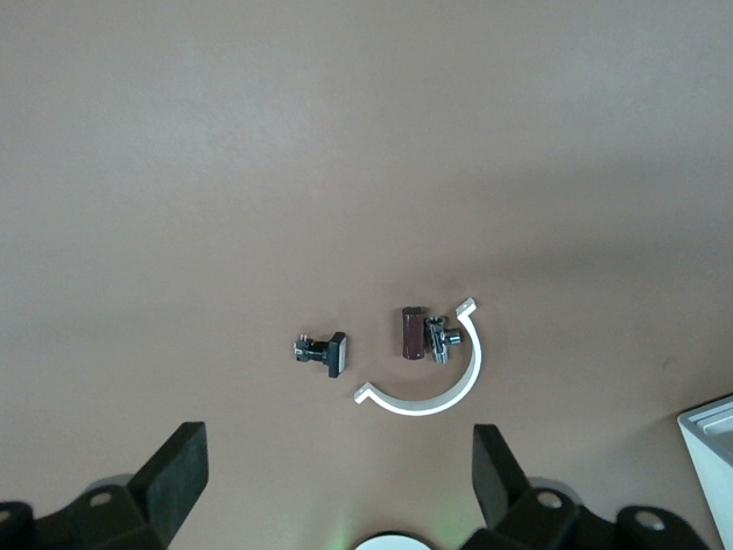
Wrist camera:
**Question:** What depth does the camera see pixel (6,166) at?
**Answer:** Around 54.3 centimetres.

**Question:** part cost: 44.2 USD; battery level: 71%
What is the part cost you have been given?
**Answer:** The part cost is 44.2 USD.

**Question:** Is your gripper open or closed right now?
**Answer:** It's open.

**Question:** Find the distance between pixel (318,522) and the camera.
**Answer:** The depth is 66.6 centimetres.

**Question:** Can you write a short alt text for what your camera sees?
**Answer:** A robot gripper's black fingers reach toward a few small parts, including a white curved piece, on a plain beige-grey surface.

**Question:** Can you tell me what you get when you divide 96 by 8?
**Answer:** 96 divided by 8 is 12.

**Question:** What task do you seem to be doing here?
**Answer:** I seem to be getting ready to pick up one of the small parts lying on the flat surface.

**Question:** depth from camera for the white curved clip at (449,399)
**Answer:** It's 58.3 centimetres away.

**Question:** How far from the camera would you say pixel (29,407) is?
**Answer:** Roughly 63.2 centimetres from the viewpoint.

